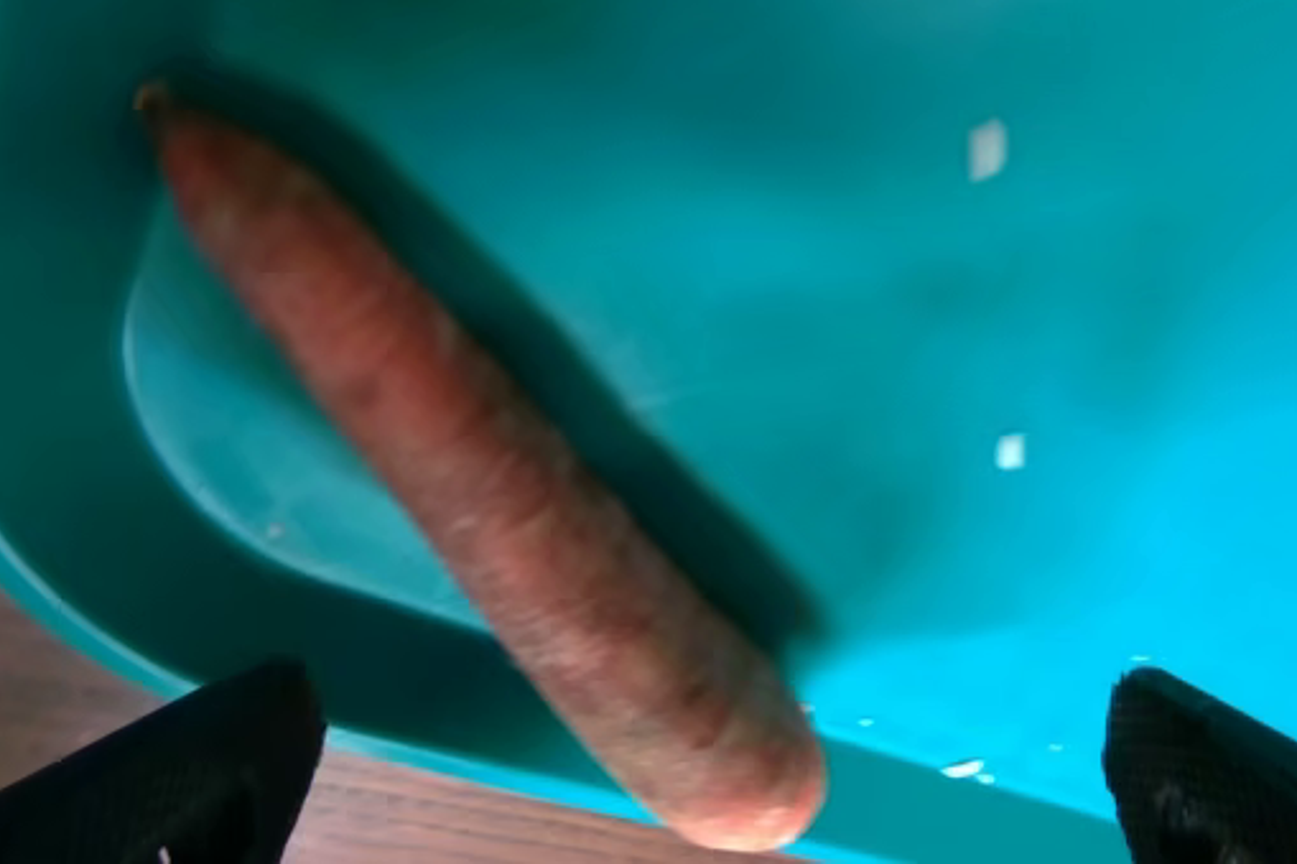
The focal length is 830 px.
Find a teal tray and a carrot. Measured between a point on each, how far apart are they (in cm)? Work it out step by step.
Teal tray: at (806, 307), depth ~ 10.5 cm
Carrot: at (671, 697), depth ~ 10.7 cm
Gap across the image ~ 5.3 cm
Depth gap = 10.7 - 10.5 = 0.2 cm
Total distance = sqrt(gap across the image**2 + depth gap**2) = sqrt(5.3**2 + 0.2**2) = 5.3 cm
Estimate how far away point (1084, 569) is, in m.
0.137
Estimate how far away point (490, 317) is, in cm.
10.1
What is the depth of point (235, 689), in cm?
8.1
